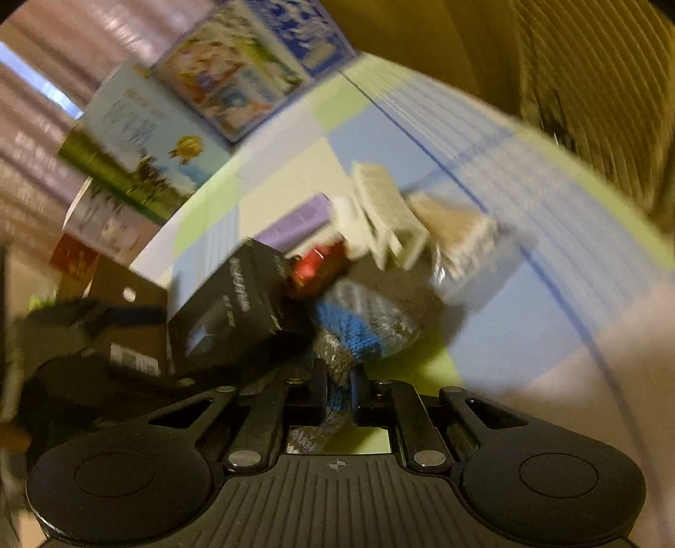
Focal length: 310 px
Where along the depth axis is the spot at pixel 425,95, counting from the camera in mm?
Approx. 309 mm.
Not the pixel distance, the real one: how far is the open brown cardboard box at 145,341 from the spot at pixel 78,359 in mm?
Approx. 229 mm.
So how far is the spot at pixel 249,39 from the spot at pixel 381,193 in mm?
Approx. 423 mm.
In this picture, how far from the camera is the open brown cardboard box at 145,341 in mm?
Approx. 320 mm.
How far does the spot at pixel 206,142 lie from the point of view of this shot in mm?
Approx. 471 mm.
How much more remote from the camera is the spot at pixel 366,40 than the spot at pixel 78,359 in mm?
Approx. 379 mm.
